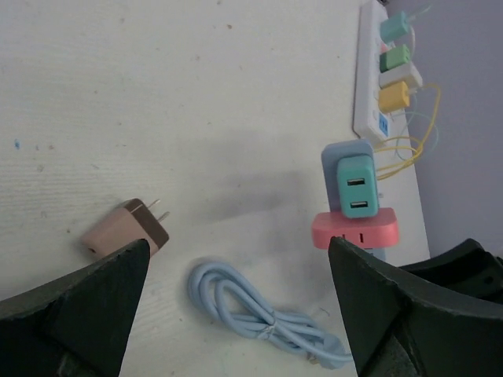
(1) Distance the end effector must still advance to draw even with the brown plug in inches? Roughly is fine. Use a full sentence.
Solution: Along the tool axis, the brown plug sits beyond the tool tip by 2 inches.
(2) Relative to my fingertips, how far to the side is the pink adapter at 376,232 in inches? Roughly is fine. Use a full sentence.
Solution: The arm's lateral step to align the jaws with the pink adapter at 376,232 is 4 inches to the right.
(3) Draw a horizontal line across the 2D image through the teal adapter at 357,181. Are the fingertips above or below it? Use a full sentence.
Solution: The fingertips appear below the teal adapter at 357,181 in the 2D image.
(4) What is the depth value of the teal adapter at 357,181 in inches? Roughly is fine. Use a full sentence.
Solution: In camera coordinates, the teal adapter at 357,181 has a depth of 9 inches.
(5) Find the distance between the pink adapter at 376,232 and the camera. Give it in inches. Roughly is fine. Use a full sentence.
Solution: From where the picture was taken, the pink adapter at 376,232 is about 9 inches away.
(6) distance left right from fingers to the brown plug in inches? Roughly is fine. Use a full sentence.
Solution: Relative to the jaws, the side-to-side position of the brown plug is 3 inches to the left.
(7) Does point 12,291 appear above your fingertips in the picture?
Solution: No.
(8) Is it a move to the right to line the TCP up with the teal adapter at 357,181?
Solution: Yes.
